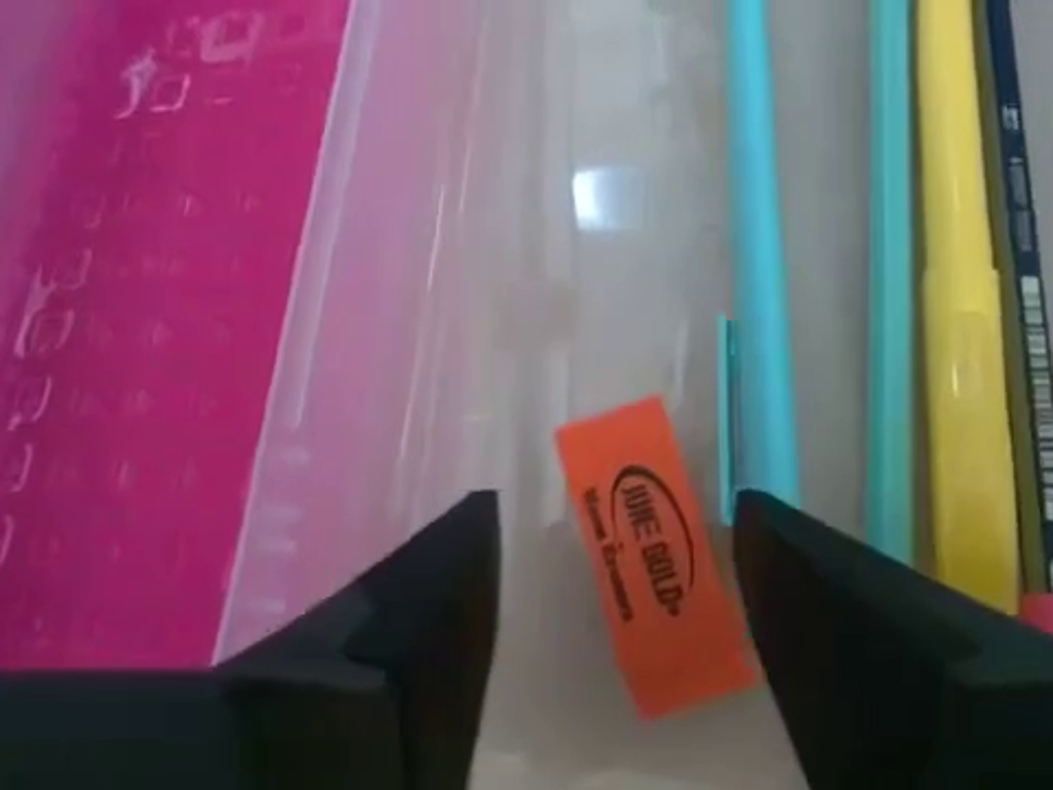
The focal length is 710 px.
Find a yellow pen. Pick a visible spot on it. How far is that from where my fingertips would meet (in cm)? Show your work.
Where the fingertips would meet: at (622, 526), depth ~ 11.0 cm
Yellow pen: at (968, 407), depth ~ 10.8 cm
Ahead = object depth - fingertip depth = 10.8 - 11.0 = -0.2 cm
Right of the fingertips ~ 5.3 cm
Down from the fingertips ~ -1.8 cm
Total distance = sqrt(ahead**2 + right**2 + down**2) = sqrt((-0.2)**2 + 5.3**2 + (-1.8)**2) = 5.6 cm
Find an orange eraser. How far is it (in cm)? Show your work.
Pixel: (670, 606)
Opposite edges: (607, 414), (699, 700)
Size in the image = sqrt((699 - 607)**2 + (700 - 414)**2) = 300 px
Actual size ~ 4.7 cm
Distance = focal length * actual size / size in the image = 710 * 4.7 / 300 = 11.1 cm
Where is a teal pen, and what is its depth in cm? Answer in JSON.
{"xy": [889, 284], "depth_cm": 12.0}
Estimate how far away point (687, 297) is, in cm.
13.7
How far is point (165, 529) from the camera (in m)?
0.15
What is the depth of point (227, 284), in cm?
16.5
